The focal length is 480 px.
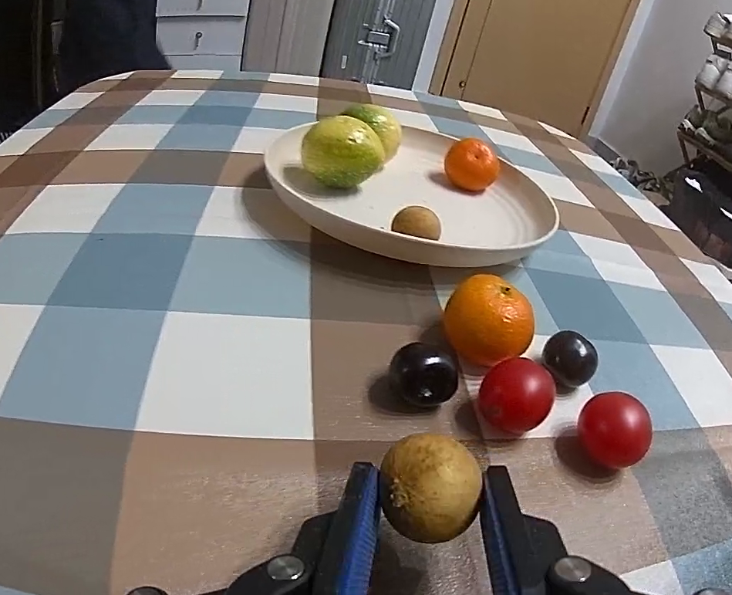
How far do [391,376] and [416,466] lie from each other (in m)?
0.067

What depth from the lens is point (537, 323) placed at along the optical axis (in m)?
0.240

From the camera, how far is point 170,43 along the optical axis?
1.468 meters

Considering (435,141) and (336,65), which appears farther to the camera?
(336,65)

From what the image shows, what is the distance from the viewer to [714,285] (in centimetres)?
34.4

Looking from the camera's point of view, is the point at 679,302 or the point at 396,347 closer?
the point at 396,347

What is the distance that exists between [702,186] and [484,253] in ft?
3.408

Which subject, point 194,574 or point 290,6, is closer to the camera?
point 194,574

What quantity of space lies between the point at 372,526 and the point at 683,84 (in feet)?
7.937

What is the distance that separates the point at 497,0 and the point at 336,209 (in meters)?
2.210

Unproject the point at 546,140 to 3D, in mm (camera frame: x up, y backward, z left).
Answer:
(213, -571, -230)

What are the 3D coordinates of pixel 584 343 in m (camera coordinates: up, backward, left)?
(-0.020, -0.198, -0.098)

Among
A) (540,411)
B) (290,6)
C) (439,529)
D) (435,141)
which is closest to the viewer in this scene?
(439,529)

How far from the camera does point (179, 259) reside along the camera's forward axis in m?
0.231

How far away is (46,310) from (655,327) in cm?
34.5

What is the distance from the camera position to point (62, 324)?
18.3 centimetres

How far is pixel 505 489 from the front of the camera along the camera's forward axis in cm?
10.2

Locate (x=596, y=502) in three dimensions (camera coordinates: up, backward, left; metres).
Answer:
(-0.078, -0.154, -0.088)

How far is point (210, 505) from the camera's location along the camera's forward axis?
0.134 metres

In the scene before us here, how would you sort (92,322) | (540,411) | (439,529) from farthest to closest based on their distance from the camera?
(92,322) → (540,411) → (439,529)

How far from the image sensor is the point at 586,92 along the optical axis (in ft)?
7.324

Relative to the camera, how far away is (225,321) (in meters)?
0.202

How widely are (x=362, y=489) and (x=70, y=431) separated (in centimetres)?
11.4
